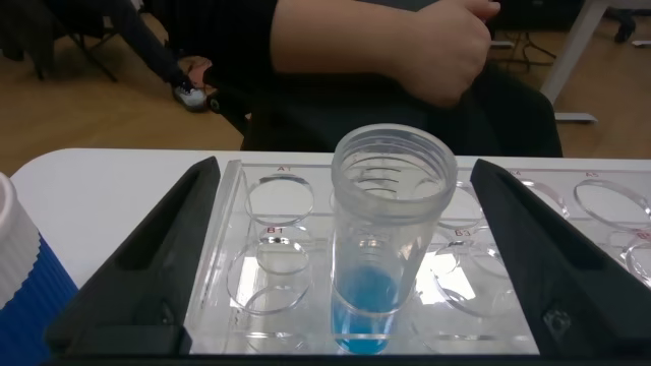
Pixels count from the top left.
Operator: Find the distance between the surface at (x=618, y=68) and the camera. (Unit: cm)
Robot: The surface at (x=618, y=68) sits about 201.9 centimeters away.
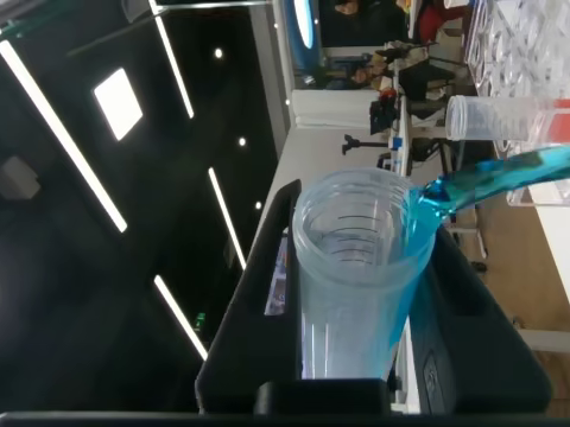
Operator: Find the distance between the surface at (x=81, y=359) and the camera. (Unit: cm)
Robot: The surface at (x=81, y=359) sits about 336.0 centimeters away.
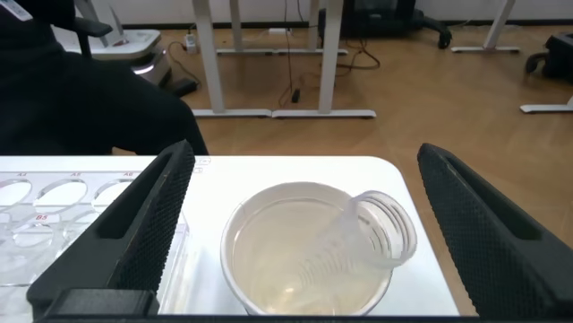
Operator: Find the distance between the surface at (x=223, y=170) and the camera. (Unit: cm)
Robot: The surface at (x=223, y=170) sits about 30.4 centimeters away.
